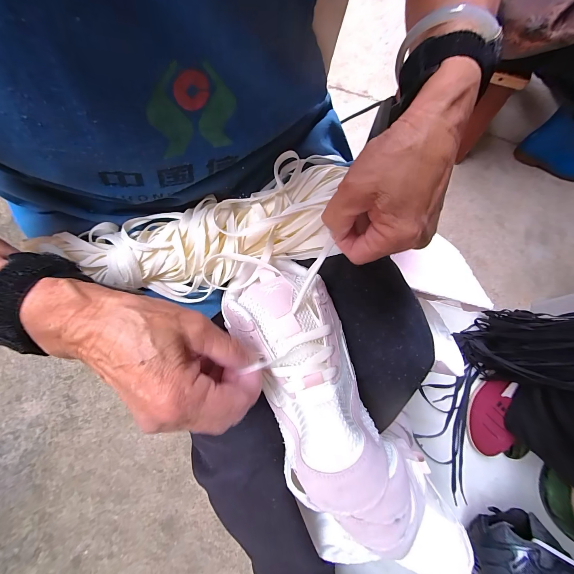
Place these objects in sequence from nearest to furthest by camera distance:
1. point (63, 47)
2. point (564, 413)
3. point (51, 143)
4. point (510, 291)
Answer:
point (63, 47), point (51, 143), point (564, 413), point (510, 291)

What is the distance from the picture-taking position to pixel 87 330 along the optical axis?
153 millimetres

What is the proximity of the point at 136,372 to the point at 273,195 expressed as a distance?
0.621 ft

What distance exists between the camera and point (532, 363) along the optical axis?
494 mm

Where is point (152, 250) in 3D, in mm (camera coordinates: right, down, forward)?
(-121, -33, 246)

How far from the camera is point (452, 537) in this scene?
372 millimetres

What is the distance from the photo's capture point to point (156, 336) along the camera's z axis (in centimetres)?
15.5

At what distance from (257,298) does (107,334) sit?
118mm

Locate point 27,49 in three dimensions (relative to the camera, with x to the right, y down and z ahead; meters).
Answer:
(-0.121, -0.111, 0.127)

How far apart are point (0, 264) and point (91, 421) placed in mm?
600

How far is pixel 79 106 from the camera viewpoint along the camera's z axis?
154 mm

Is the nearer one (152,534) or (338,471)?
(338,471)

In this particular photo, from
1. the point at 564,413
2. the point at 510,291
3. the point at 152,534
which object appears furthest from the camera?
the point at 510,291

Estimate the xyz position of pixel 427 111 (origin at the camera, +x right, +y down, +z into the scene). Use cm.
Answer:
(8.4, -10.5, 16.3)

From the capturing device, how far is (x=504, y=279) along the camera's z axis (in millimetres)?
692

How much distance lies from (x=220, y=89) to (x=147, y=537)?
74.5cm

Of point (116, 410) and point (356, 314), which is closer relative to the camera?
point (356, 314)

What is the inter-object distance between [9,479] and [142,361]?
73.7cm

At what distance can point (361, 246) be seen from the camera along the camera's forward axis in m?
0.20

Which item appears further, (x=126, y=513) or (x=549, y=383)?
(x=126, y=513)

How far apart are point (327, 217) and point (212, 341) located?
117mm

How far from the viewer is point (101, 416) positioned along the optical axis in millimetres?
597

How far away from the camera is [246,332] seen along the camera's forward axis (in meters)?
0.23
